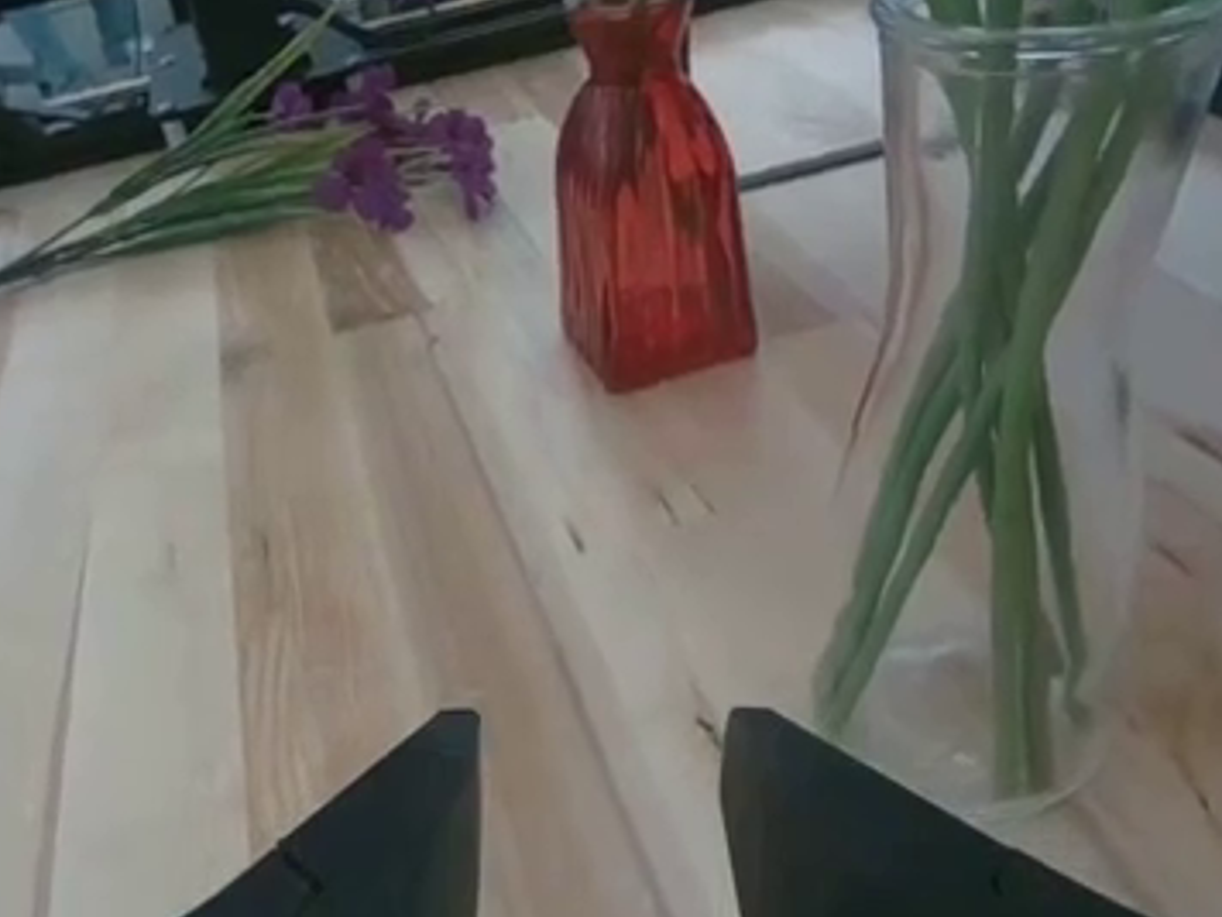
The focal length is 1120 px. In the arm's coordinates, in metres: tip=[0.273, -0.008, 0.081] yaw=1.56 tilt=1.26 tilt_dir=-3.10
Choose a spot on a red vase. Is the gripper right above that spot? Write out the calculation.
Red vase: at (636, 190)
Spot straight below the gripper: below the image
Offset right in the image ≈ 0.024 m
Offset up in the image ≈ 0.253 m
Image right, in the arm's axes = (cos(yaw), sin(yaw)) = (cos(1.56), sin(1.56)) = (0.011, 1.000)
Image up, in the arm's axes = (-sin(yaw), cos(yaw)) = (-1.000, 0.011)
Move = offset right × image right + offset up × image up = 0.024 × (0.011, 1.000) + 0.253 × (-1.000, 0.011) = (-0.253, 0.027) m
New position = tip + move = (0.273, -0.008) + (-0.253, 0.027) = (0.020, 0.019) m
Distance to move = √((-0.253)² + 0.027²) = 0.254 m
Lined up (within 0.02 m)? 0.254 ≥ 0.02, so no
